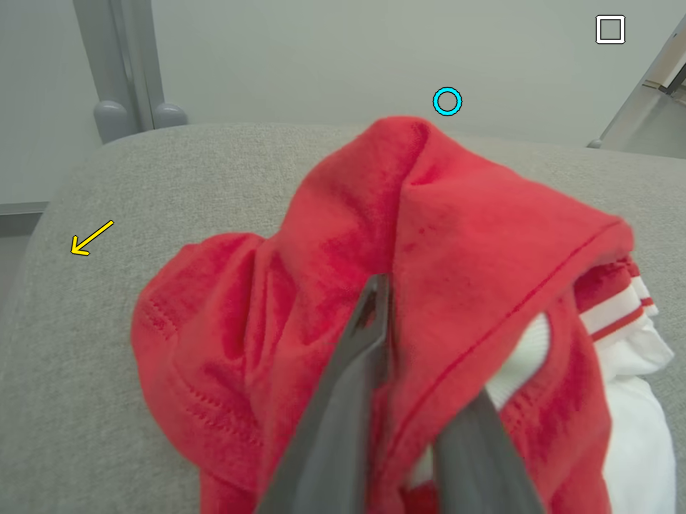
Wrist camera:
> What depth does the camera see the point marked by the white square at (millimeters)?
598 millimetres
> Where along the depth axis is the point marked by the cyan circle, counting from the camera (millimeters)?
628 millimetres
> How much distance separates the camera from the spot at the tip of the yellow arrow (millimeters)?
199 millimetres
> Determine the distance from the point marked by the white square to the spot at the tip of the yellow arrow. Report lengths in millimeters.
880 millimetres
